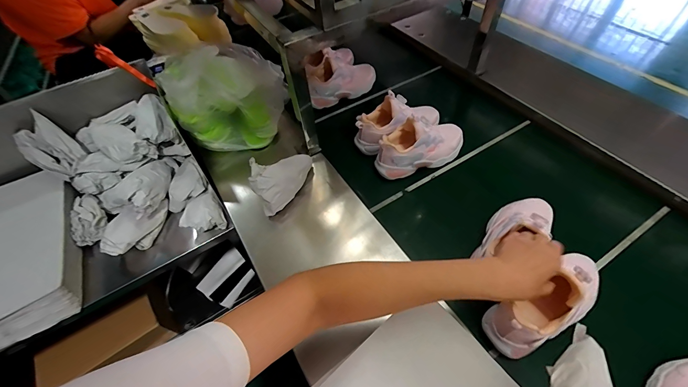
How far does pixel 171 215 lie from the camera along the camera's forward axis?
2.258 ft

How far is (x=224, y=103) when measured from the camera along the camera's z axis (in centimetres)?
66.2

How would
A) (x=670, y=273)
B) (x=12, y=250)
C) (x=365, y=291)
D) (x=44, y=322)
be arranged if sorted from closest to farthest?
1. (x=365, y=291)
2. (x=44, y=322)
3. (x=670, y=273)
4. (x=12, y=250)

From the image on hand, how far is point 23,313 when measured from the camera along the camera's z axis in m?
0.521

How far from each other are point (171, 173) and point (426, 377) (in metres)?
0.661

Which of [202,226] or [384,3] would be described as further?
[202,226]

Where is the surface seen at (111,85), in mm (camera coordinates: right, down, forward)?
(-563, -263, 735)

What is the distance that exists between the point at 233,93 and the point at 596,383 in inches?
28.60

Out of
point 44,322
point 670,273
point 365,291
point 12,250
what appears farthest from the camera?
point 12,250

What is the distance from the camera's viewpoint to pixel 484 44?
31.01 inches

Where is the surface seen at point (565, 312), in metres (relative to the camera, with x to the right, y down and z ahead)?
(0.303, 0.163, 0.415)

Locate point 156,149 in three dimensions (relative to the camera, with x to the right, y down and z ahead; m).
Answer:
(-0.441, -0.104, 0.714)

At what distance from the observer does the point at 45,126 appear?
0.700 metres

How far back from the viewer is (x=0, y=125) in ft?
2.167

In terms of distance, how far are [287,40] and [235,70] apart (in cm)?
18.4

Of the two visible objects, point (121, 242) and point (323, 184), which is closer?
point (121, 242)

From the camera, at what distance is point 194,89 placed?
1.995 feet

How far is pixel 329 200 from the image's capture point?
89.5cm

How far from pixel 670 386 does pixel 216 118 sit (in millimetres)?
871

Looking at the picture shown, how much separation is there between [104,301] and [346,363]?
19.91 inches

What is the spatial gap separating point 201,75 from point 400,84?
1.819 feet

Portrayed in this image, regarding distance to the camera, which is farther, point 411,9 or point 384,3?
point 411,9

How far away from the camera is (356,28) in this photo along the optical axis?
21.64 inches
